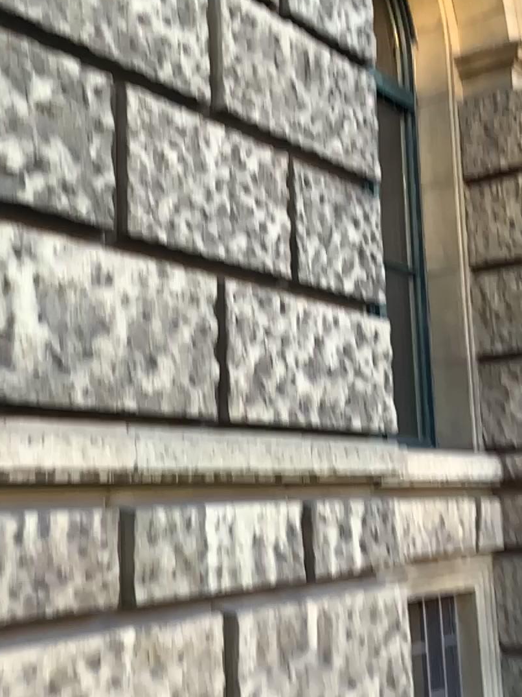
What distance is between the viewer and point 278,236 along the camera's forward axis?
358cm

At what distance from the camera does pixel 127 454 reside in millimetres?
2783

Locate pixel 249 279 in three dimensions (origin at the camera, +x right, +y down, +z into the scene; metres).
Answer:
(-0.04, -0.23, 3.39)

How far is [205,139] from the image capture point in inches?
129

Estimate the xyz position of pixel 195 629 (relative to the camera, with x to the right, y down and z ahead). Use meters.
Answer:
(-0.19, 0.81, 2.98)

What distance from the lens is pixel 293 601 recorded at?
134 inches

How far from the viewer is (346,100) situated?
412cm

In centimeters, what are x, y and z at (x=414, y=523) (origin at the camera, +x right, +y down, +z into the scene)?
(72, 81, 487)

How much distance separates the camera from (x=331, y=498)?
374 cm

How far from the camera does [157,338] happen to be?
9.68 ft

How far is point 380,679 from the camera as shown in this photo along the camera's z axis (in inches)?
149

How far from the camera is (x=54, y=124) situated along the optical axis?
8.89ft
